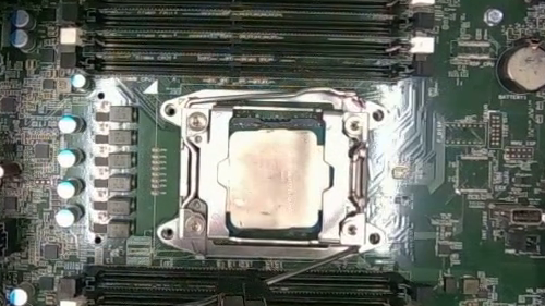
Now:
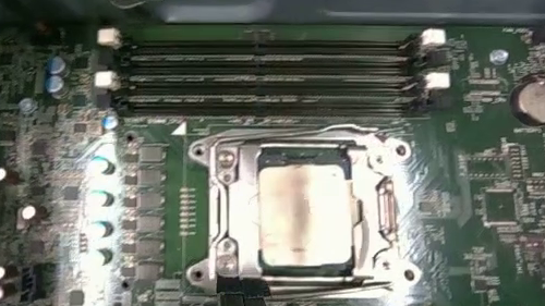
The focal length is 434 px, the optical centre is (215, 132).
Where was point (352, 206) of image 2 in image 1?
[323, 171]
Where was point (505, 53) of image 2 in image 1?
[500, 14]
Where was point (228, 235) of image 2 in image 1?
[197, 197]
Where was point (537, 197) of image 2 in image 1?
[513, 166]
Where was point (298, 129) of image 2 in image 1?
[273, 90]
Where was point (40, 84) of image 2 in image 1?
[6, 37]
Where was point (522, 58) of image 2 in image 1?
[518, 18]
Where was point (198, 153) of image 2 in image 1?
[170, 112]
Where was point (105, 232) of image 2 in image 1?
[76, 190]
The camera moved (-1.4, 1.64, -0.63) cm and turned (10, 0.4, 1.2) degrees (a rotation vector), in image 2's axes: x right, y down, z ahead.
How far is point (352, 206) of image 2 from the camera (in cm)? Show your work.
Same point in image 1: (323, 171)
Lens distortion: small
Without the rotation = (323, 171) rotated by (-10, -0.4, -1.2) degrees = (325, 247)
Parallax in y = 247 - 206 = 41 px
Pixels from centre = 247 - 132 = 115 px
Depth = (focal length × move down - pixels from centre × move ahead) / parallax = (434 × 1.64 - 115 × (-0.63)) / 41 = (711.76 - (-72.45)) / 41 = 784.21 / 41 = 19.1 cm
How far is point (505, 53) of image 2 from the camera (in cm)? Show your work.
Same point in image 1: (500, 14)
Lens distortion: small
Without the rotation = (500, 14) rotated by (-10, -0.4, -1.2) degrees = (485, 87)
Parallax in y = 87 - 53 = 34 px
Pixels from centre = 87 - 132 = -45 px
Depth = (focal length × move down - pixels from centre × move ahead) / parallax = (434 × 1.64 - (-45) × (-0.63)) / 34 = (711.76 - 28.35) / 34 = 683.41 / 34 = 20.1 cm
